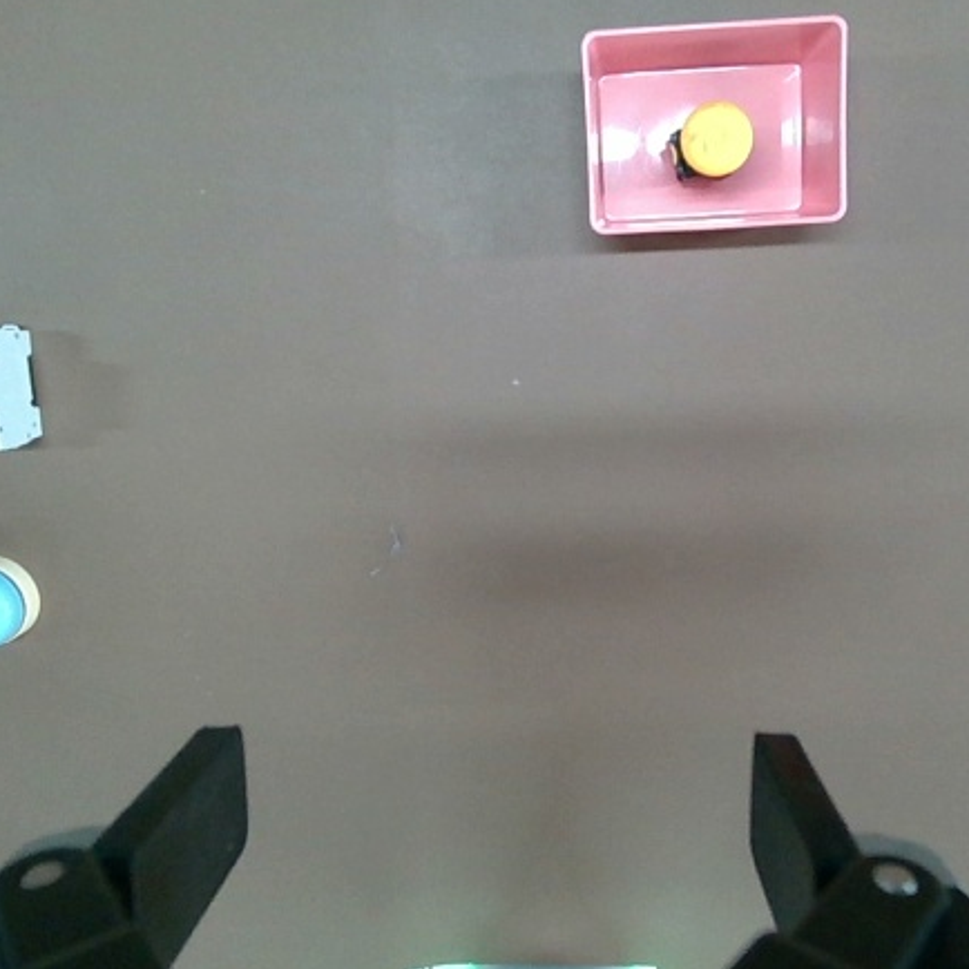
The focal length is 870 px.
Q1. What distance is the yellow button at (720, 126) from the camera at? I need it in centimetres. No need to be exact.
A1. 46 cm

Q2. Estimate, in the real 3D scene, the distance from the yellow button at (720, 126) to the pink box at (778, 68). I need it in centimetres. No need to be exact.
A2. 10 cm

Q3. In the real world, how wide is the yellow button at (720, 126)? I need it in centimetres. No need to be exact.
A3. 4 cm

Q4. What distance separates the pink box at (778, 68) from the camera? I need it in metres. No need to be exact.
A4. 0.53 m

